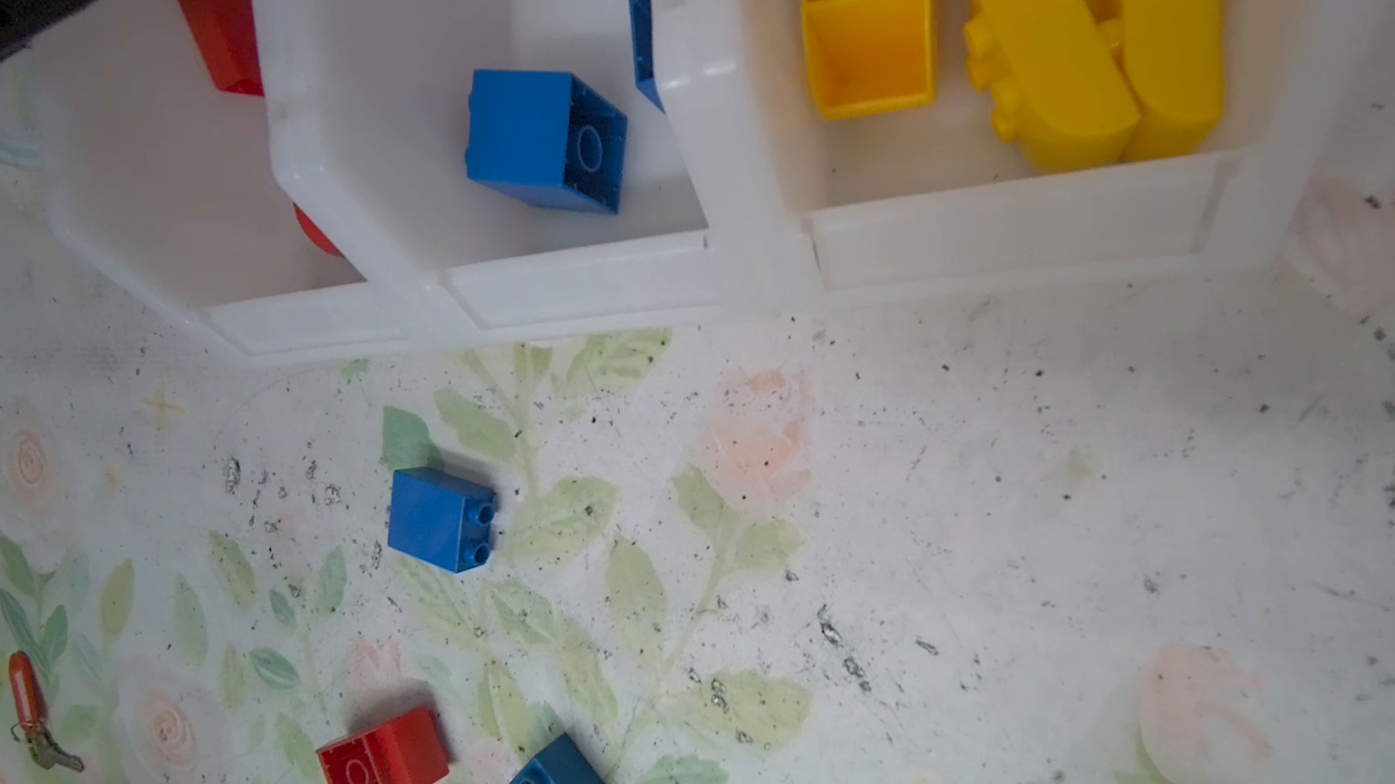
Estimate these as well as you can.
<question>Dragging the small blue brick at column 440, row 509 to the right in the image: away from the centre or toward the centre? Format: JSON</question>
<answer>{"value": "toward the centre"}</answer>
<question>With y measured upward from the image's bottom edge, is the y of the small blue brick at column 440, row 509 less than the y of the larger blue brick at column 543, row 128? Format: JSON</question>
<answer>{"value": "yes"}</answer>
<question>If the image were rotated a full 360 degrees, which side would the small blue brick at column 440, row 509 be on, right or left? Format: JSON</question>
<answer>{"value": "left"}</answer>
